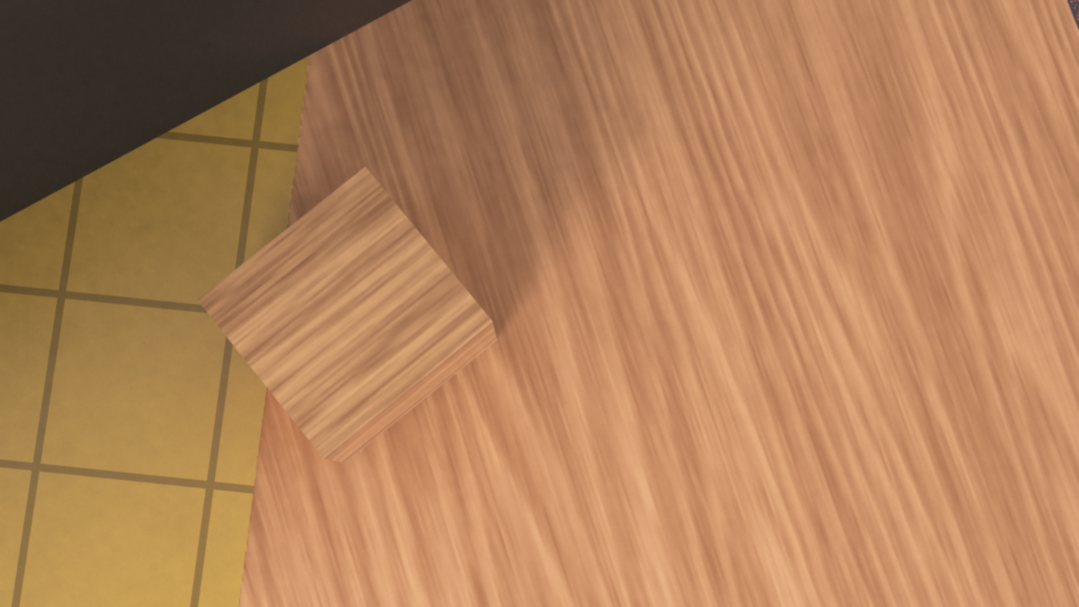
the surface at (335, 370) distance to camera (cm) = 33.2
the surface at (67, 178) depth from viewpoint (cm) = 37.2
depth of the block at (350, 318) (cm) = 33.4
